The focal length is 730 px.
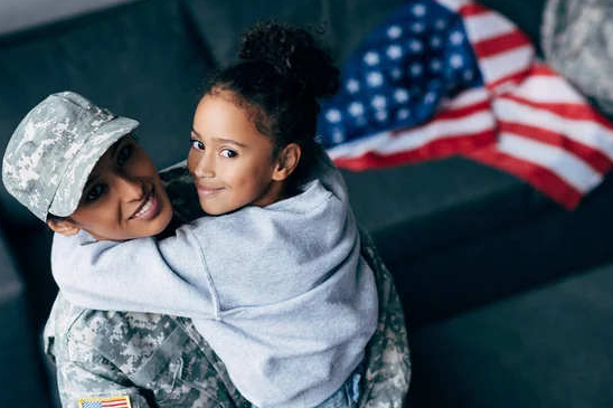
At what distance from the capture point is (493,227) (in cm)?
224

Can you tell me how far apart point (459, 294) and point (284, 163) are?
4.16ft

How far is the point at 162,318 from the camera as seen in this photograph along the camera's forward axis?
1.14 m

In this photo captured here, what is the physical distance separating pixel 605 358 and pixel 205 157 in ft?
3.61

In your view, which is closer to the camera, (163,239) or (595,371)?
(163,239)

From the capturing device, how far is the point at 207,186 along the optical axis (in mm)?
1144

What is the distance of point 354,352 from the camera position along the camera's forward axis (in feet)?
4.05

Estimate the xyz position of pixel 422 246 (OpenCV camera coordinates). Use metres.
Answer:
(0.34, 0.12, 2.15)

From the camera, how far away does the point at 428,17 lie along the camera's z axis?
2467 millimetres

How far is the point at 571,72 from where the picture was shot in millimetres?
2492

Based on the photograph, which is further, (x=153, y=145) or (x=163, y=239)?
(x=153, y=145)

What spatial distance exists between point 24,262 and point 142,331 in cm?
99

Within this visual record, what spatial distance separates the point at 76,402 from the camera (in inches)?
42.4

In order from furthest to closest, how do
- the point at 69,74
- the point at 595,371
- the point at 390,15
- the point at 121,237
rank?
the point at 390,15
the point at 69,74
the point at 595,371
the point at 121,237

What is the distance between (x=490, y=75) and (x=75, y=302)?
69.7 inches

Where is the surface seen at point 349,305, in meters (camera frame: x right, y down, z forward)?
(0.07, 0.17, 1.22)

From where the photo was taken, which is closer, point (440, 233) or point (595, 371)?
point (595, 371)

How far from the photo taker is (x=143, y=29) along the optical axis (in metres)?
2.23

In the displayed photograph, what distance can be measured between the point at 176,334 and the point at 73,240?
21 cm

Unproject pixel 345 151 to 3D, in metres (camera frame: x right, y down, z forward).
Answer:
(0.12, -0.17, 2.30)

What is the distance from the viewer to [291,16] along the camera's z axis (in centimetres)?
238

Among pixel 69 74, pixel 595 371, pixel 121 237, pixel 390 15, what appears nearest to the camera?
pixel 121 237

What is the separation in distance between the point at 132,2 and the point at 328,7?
2.09ft
